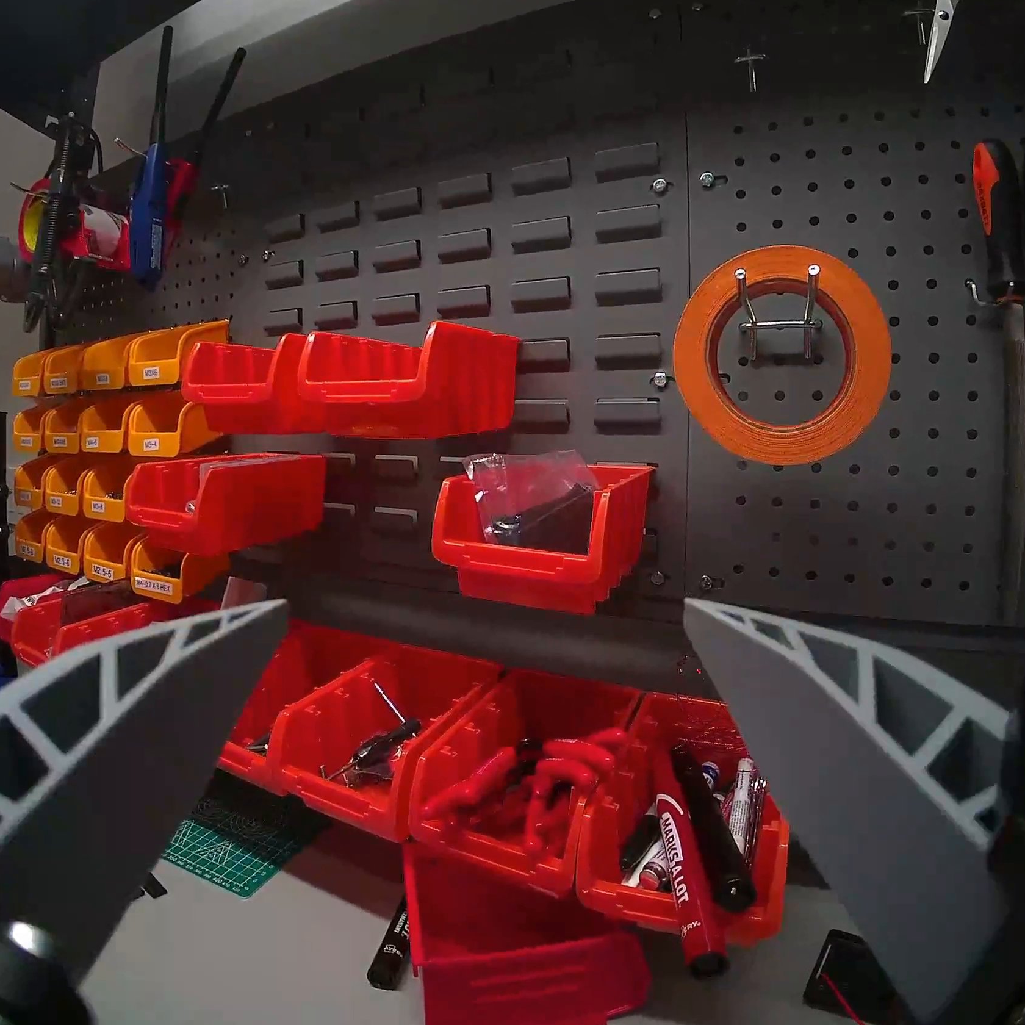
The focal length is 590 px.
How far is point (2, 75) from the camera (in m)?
0.732
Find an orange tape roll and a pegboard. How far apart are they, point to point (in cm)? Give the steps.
Orange tape roll: at (775, 271), depth ≈ 30.4 cm
Pegboard: at (472, 178), depth ≈ 51.6 cm
Offset in the image plane ≈ 22.1 cm
Depth offset = 51.6 − 30.4 = 21.2 cm
Distance = √(offset in the image plane² + depth offset²) = √(22.1² + 21.2²) = 30.6 cm
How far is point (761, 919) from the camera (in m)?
0.244
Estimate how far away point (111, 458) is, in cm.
69.6
